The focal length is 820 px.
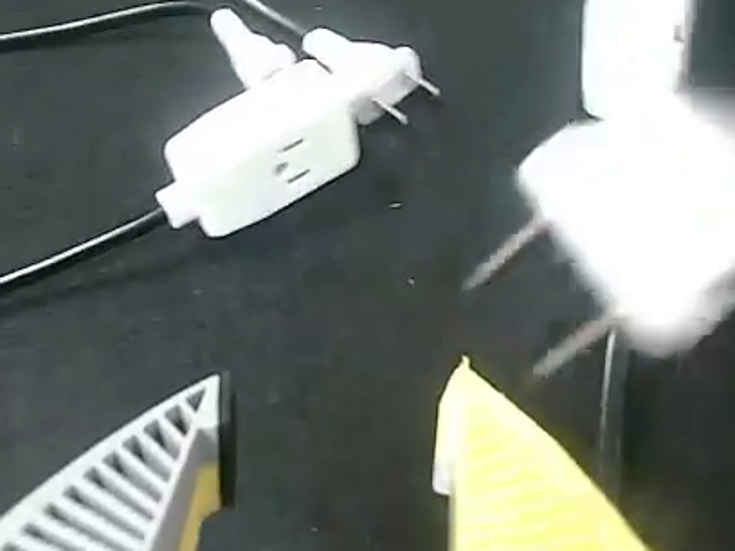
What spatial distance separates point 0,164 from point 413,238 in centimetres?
12.7

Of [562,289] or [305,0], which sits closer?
[562,289]

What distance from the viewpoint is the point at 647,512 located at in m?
0.19

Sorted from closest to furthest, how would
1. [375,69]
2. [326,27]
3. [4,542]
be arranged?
[4,542], [375,69], [326,27]

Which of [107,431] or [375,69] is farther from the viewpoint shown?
[375,69]

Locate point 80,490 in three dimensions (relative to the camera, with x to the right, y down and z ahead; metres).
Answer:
(-0.034, 0.025, 0.094)

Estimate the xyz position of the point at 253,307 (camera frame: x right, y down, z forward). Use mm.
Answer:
(-30, 8, 213)

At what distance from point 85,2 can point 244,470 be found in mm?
180

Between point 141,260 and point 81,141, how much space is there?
5.1cm

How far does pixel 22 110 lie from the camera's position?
0.25 meters

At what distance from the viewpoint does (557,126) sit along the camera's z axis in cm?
24.5

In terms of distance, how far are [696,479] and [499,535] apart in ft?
0.38

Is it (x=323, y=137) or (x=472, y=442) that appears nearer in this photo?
(x=472, y=442)

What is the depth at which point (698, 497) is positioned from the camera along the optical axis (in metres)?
0.19

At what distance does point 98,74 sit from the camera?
258 mm

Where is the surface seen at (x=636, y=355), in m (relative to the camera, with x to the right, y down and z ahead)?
(0.064, 0.019, 0.206)

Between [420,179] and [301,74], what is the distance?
4.5 centimetres

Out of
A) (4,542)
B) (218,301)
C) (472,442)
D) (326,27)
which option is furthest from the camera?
(326,27)

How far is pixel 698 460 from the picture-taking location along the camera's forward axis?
0.633 feet

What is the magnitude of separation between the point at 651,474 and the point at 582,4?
6.02 inches

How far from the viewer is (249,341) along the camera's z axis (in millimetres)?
208

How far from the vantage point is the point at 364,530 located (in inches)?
7.23

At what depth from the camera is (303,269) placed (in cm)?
21.9
